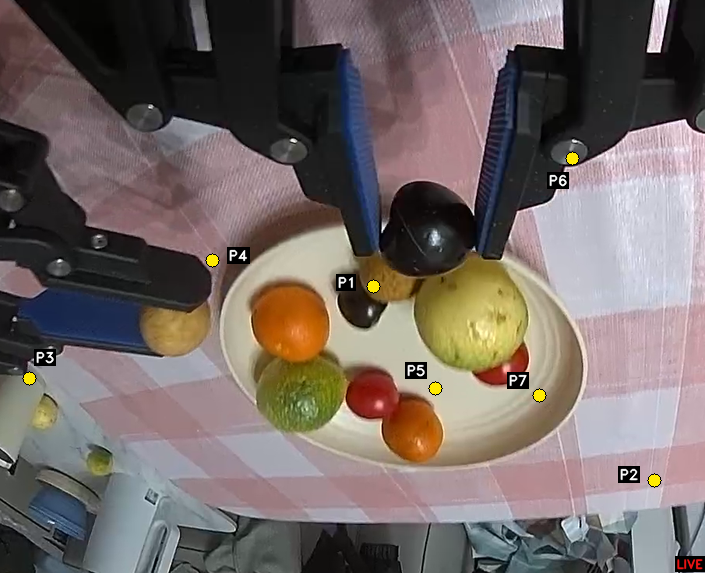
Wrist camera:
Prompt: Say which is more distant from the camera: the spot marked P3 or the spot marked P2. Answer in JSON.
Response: {"answer": "spot marked P3"}

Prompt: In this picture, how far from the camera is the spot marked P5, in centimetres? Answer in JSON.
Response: {"answer_cm": 32.8}

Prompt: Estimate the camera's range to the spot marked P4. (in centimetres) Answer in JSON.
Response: {"answer_cm": 29.7}

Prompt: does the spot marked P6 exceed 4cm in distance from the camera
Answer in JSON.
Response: {"answer": true}

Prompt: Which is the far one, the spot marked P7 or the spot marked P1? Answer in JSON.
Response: {"answer": "spot marked P7"}

